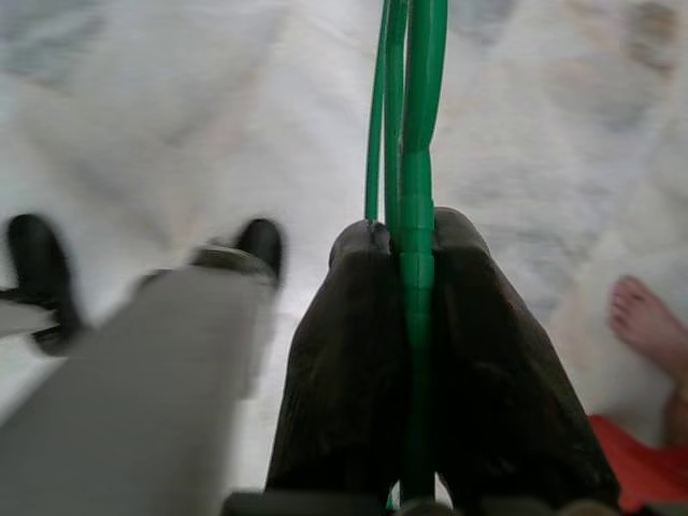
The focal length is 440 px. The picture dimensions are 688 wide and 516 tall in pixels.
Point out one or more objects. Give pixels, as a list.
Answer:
- thin green hanger [414, 129]

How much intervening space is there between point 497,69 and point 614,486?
66.4cm

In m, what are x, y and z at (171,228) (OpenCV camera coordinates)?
(-0.240, -0.030, 0.599)

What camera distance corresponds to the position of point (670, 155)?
2.538ft

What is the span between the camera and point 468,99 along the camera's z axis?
623 millimetres

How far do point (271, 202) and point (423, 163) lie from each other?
0.55m

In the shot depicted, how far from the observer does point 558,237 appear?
70.1 cm

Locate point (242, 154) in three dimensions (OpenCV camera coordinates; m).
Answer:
(-0.141, -0.131, 0.596)

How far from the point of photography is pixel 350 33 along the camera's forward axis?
58.9cm

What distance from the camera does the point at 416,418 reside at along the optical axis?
0.06 metres

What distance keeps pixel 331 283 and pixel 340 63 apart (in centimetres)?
58.5

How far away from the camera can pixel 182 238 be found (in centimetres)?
60.2

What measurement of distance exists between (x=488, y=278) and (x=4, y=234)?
2.213 ft

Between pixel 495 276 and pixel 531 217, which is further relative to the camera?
pixel 531 217

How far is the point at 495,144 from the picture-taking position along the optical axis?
644mm

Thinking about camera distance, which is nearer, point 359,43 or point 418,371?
point 418,371

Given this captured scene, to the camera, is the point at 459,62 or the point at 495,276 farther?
the point at 459,62

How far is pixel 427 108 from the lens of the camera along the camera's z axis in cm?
6.9
